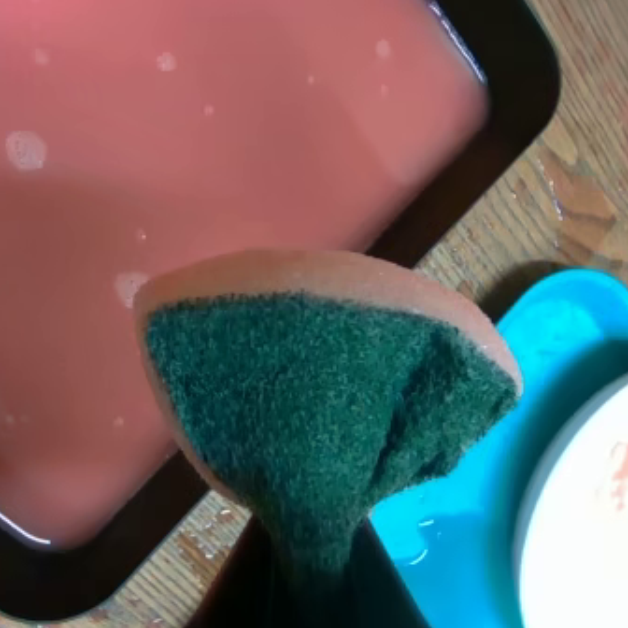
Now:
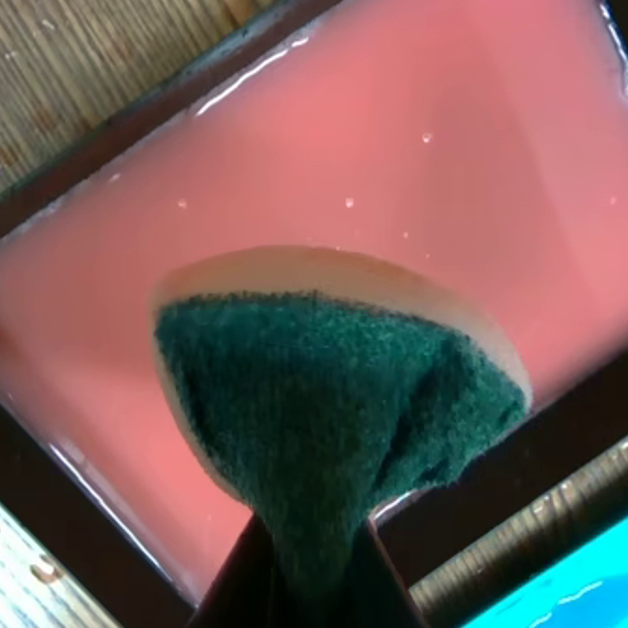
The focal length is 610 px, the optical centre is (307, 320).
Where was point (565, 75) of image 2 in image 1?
out of view
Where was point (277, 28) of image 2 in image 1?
out of view
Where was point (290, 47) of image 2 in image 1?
out of view
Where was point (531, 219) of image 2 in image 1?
[306, 61]
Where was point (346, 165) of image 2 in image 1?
[100, 17]
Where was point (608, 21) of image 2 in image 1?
out of view
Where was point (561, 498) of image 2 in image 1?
hidden
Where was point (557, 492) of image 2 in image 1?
hidden
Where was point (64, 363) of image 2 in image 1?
out of view
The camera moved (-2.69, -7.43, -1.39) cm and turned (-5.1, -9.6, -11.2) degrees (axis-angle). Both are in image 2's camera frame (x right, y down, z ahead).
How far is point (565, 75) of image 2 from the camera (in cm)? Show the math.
Match in image 1: out of view, so can't triangulate
Estimated depth ≈ 21.9 cm
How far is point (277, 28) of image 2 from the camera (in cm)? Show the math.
Match in image 1: out of view, so can't triangulate
Estimated depth ≈ 18.7 cm
